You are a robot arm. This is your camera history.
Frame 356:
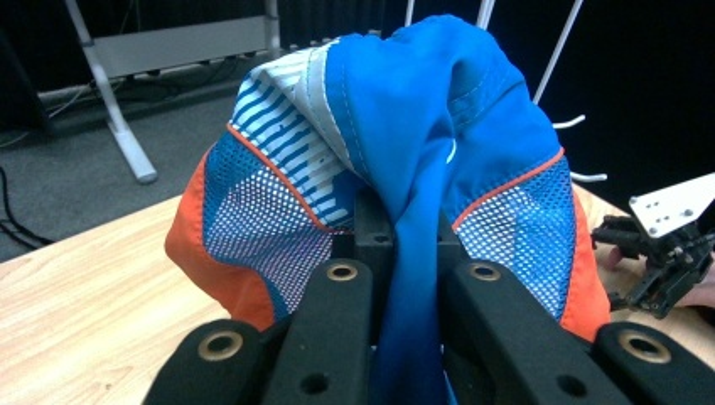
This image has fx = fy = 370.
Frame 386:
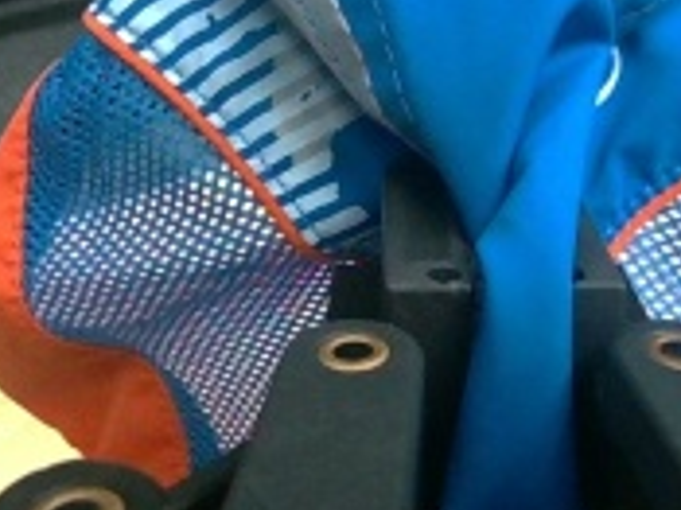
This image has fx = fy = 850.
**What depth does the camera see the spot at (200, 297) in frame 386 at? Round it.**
11 cm

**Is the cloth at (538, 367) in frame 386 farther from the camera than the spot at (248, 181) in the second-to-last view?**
nope

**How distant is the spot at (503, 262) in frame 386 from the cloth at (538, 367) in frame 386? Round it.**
1 cm

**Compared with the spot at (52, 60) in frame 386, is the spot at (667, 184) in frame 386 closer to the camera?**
yep

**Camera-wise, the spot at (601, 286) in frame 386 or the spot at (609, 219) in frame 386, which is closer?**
the spot at (601, 286) in frame 386

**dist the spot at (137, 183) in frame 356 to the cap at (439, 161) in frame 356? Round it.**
155 cm

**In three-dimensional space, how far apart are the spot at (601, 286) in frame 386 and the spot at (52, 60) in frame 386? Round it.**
190 cm

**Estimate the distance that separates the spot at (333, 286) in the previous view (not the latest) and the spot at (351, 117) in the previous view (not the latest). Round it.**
4 cm

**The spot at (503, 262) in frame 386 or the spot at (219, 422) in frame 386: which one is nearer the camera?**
the spot at (503, 262) in frame 386

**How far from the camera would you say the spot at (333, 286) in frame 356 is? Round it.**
7 cm

